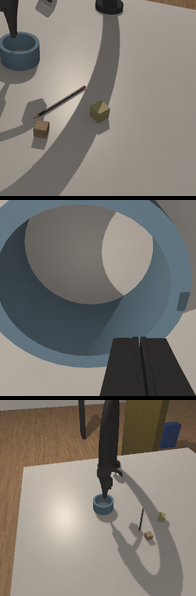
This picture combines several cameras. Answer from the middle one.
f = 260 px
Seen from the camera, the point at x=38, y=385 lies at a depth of 0.221 m.
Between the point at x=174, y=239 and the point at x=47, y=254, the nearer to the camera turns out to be the point at x=174, y=239.
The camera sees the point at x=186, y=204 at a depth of 0.138 m.
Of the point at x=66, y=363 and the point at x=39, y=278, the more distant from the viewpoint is the point at x=39, y=278.
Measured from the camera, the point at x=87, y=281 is 0.165 m away.
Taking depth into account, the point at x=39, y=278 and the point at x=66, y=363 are 0.058 m apart.
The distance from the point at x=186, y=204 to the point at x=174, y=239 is 0.051 m.
